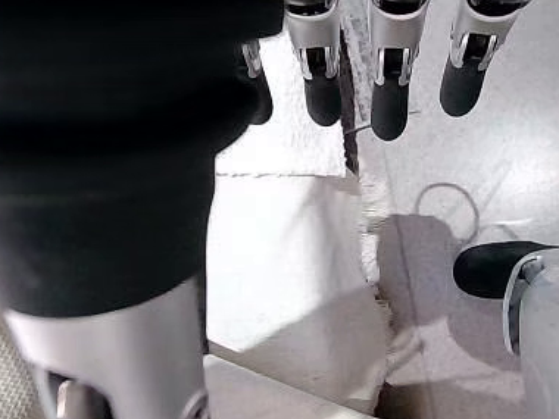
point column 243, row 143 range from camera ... 404 millimeters.
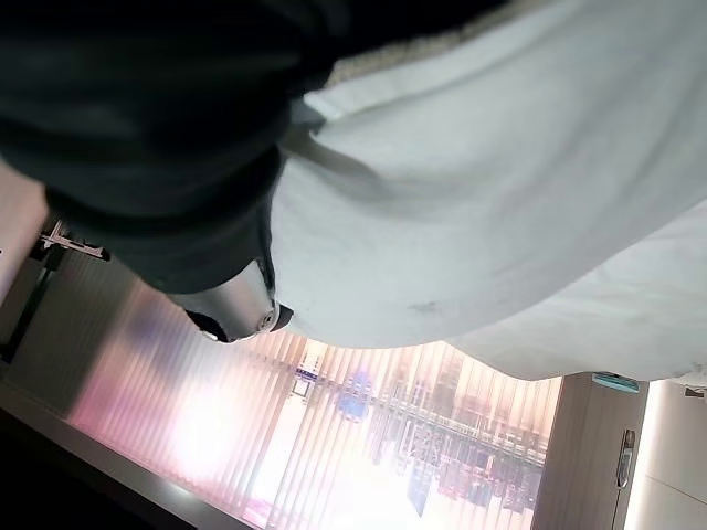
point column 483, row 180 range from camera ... 113 millimeters.
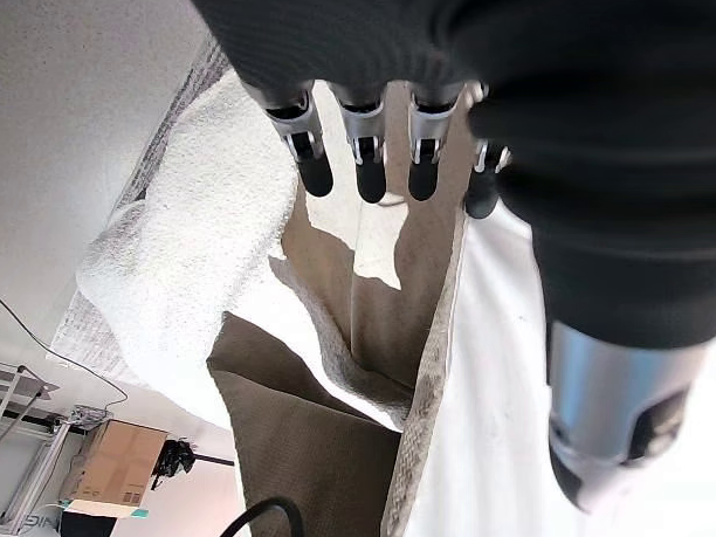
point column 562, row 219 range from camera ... 60 millimeters.
